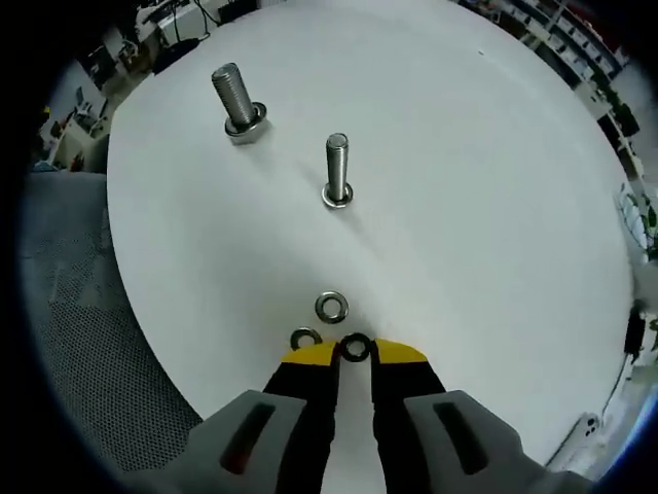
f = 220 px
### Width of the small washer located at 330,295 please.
~1.9 cm

